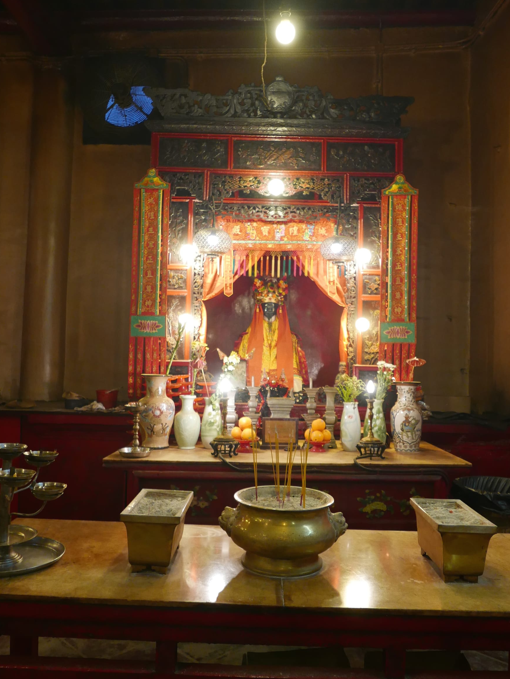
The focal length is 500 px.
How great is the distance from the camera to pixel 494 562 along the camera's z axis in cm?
174

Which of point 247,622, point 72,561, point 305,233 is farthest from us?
point 305,233

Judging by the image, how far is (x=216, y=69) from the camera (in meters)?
5.47

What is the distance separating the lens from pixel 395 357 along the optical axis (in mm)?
4329

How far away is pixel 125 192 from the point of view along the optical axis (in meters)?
5.44

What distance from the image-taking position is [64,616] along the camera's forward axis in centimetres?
141

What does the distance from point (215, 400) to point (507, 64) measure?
3.88 meters

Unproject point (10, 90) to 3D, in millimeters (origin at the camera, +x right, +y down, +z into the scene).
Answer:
(-2588, -2636, 5457)

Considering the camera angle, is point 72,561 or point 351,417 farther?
point 351,417

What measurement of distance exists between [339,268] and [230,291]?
41.8 inches

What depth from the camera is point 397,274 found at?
172 inches

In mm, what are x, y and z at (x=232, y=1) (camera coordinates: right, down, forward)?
(-234, -3529, 5345)

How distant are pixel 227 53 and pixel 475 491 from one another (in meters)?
4.92

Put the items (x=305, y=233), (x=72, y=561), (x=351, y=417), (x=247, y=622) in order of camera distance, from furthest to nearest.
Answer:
(x=305, y=233) > (x=351, y=417) > (x=72, y=561) > (x=247, y=622)

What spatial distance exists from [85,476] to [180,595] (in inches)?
120

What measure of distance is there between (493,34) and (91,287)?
4.66 m

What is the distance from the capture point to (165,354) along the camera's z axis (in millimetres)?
4351

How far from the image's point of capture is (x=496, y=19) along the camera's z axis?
4.75 meters

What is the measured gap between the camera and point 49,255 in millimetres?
5243

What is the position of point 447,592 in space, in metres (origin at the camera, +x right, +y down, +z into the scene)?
(0.57, 0.75, 1.48)

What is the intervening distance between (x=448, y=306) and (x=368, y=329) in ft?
4.34

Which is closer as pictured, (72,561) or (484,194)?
(72,561)
